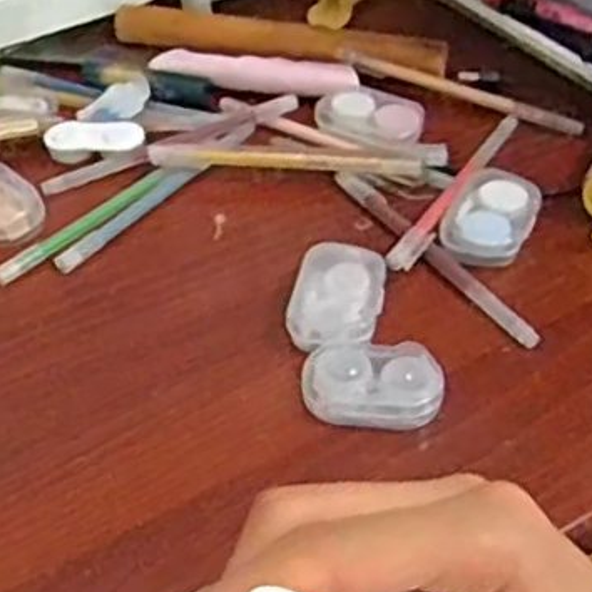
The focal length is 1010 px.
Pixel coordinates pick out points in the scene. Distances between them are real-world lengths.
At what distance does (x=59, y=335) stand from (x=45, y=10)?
0.266 metres

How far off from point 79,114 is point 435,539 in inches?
17.60

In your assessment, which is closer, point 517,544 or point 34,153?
point 517,544

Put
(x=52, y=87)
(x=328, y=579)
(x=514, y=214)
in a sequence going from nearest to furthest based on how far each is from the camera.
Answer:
(x=328, y=579) < (x=514, y=214) < (x=52, y=87)

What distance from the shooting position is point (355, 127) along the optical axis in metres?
0.571

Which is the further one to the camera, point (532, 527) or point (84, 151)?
point (84, 151)

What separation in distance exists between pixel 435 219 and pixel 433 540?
1.008 feet

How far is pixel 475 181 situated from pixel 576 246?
0.060 metres

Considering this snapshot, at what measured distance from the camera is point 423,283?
19.52 inches

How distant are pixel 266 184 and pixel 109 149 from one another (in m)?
0.093

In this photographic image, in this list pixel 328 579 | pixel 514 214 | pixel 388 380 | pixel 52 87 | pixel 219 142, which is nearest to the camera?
pixel 328 579

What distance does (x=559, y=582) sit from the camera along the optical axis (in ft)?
0.708

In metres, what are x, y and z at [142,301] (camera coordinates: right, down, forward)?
(-0.076, 0.003, 0.500)

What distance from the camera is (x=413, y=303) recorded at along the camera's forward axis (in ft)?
1.624

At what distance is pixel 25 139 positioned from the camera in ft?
1.867

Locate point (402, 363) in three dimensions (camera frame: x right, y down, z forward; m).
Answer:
(0.045, 0.029, 0.434)

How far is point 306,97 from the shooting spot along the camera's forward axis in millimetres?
592

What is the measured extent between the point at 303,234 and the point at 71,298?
122 millimetres

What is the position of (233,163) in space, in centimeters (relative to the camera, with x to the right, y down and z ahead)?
(-3.4, -7.2, 55.4)

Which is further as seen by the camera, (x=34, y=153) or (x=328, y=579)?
(x=34, y=153)

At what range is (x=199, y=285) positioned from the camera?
507mm

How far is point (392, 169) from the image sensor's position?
0.543 m

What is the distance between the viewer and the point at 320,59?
607 mm
